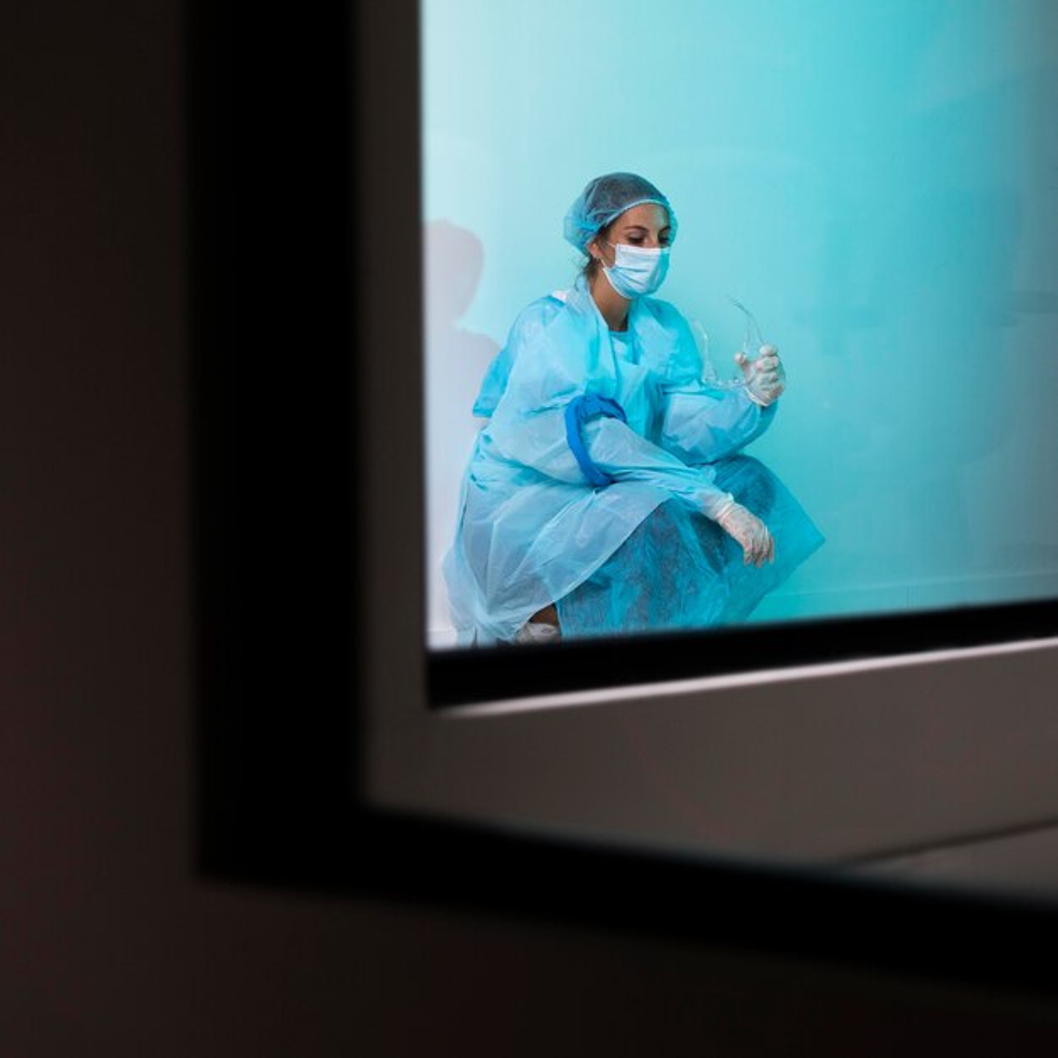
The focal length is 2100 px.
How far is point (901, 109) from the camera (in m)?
4.321
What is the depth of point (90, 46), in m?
2.374
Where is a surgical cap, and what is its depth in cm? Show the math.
Pixel: (609, 205)
Endpoints: (565, 223), (656, 188)
Size in pixels = √((656 - 565)² + (223 - 188)²) = 97 px
Physical size ≈ 18.9 cm
Distance = focal length × physical size / size in pixels = 2100 × 18.9 / 97 = 409.2 cm
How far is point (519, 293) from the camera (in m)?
3.999
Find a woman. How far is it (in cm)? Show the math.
Pixel: (617, 457)
Endpoints: (607, 632), (631, 176)
Size in pixels = √((631 - 607)² + (632 - 176)²) = 457 px
Physical size ≈ 85.7 cm
Distance = focal length × physical size / size in pixels = 2100 × 85.7 / 457 = 393.8 cm
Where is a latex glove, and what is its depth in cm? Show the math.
Pixel: (747, 533)
Endpoints: (724, 504), (769, 561)
Size in pixels = √((769 - 724)² + (561 - 504)²) = 73 px
Physical size ≈ 14.1 cm
Distance = focal length × physical size / size in pixels = 2100 × 14.1 / 73 = 405.6 cm
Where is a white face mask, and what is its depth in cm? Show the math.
Pixel: (638, 269)
Endpoints: (605, 276), (668, 262)
Size in pixels = √((668 - 605)² + (276 - 262)²) = 65 px
Physical size ≈ 12.4 cm
Distance = focal length × physical size / size in pixels = 2100 × 12.4 / 65 = 400.6 cm
